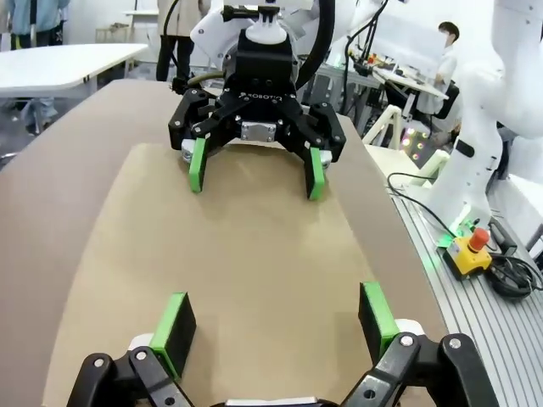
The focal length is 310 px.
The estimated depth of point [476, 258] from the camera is 51.9 centimetres.
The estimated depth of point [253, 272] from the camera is 18.7 centimetres.
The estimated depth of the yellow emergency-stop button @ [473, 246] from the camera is 52.4 centimetres.
